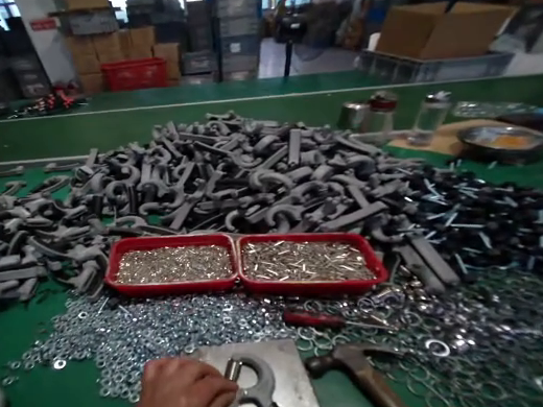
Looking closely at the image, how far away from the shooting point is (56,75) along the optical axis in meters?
3.629

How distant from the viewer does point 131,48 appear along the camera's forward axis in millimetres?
3355

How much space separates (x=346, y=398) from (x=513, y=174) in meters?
0.775

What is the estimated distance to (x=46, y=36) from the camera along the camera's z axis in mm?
3267

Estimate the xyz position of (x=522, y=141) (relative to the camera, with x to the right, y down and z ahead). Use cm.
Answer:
(59.4, -20.3, 99.1)

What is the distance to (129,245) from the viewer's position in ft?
1.688

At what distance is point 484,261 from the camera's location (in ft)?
1.968

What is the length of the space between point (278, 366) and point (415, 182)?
523 mm

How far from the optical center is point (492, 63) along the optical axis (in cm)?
175.7

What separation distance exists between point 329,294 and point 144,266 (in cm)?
28.9

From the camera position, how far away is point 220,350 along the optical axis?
41.4 centimetres

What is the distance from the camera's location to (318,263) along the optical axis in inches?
20.76

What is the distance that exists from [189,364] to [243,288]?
7.39 inches

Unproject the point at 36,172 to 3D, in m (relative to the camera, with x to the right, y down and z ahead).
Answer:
(-0.719, -0.129, 0.862)

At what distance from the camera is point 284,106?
1.599m

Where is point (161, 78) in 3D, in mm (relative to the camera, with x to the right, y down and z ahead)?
(-1222, -1862, 3436)
